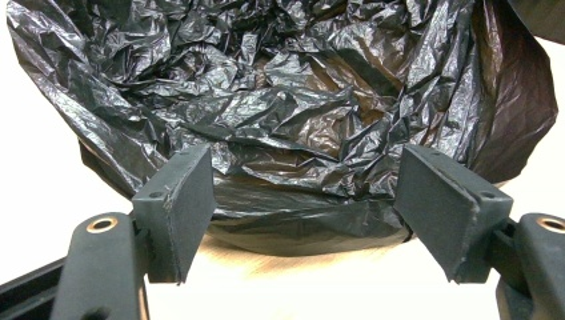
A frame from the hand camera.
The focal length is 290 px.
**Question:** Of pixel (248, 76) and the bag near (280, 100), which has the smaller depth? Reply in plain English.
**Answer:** It looks like the bag near (280, 100) is nearer.

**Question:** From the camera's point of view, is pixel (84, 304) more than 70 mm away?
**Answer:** Nope.

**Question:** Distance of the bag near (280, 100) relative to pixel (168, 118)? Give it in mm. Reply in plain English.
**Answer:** About 61 mm.

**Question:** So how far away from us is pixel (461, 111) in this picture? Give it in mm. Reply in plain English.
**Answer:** 128 mm from the camera.

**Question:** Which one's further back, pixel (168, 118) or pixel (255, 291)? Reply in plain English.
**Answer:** Pixel (168, 118) is the farther one.

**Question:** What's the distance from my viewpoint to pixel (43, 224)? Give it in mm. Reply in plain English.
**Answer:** Maybe 137 mm.

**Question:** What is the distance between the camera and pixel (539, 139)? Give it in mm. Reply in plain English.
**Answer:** The camera is 123 mm from pixel (539, 139).

